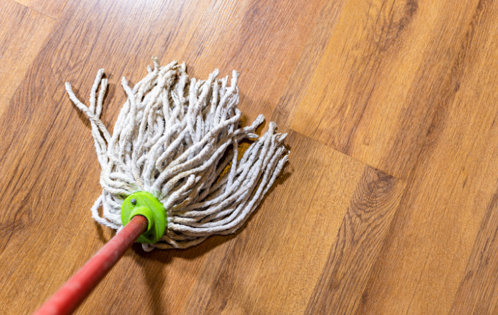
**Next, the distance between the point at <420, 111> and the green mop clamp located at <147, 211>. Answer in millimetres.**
450mm

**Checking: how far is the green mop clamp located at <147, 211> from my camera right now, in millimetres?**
706mm

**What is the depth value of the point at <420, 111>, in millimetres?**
834mm

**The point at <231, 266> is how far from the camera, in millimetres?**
787mm

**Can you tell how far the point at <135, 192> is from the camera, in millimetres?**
728mm

